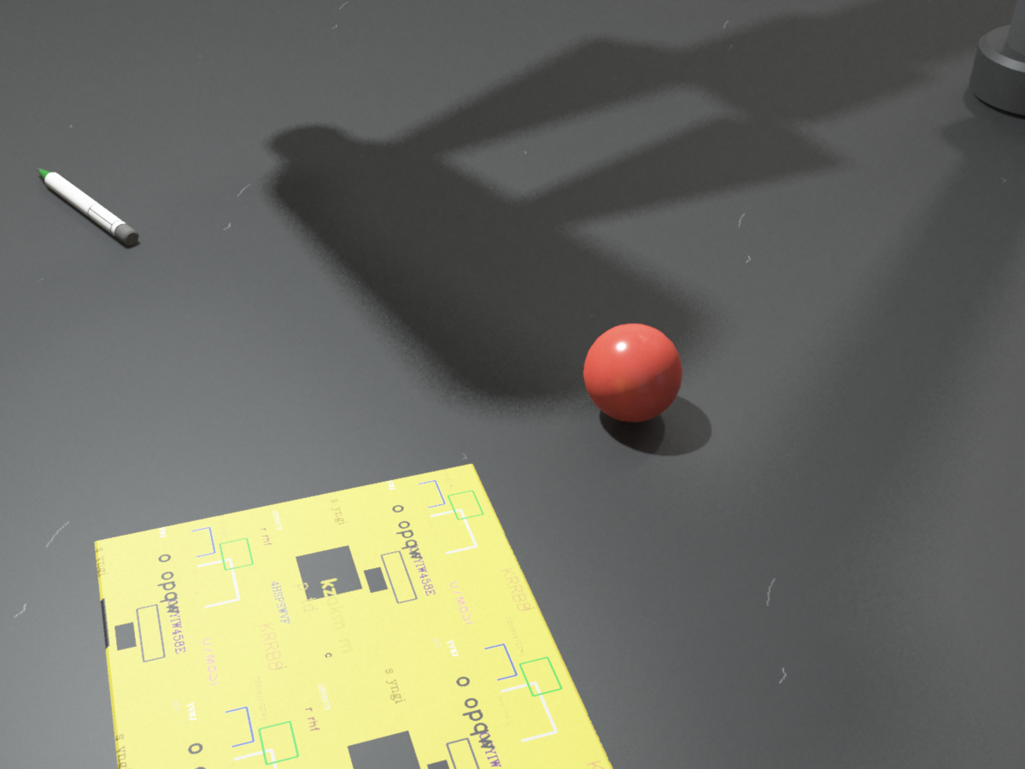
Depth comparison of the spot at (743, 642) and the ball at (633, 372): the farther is the ball at (633, 372).
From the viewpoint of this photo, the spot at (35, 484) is 54 centimetres away.
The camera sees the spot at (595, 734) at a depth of 32 centimetres.
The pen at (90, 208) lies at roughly 70 centimetres from the camera.
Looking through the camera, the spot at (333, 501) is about 38 centimetres away.
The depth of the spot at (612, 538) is 51 centimetres.
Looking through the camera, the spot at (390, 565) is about 36 centimetres away.
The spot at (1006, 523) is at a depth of 52 centimetres.
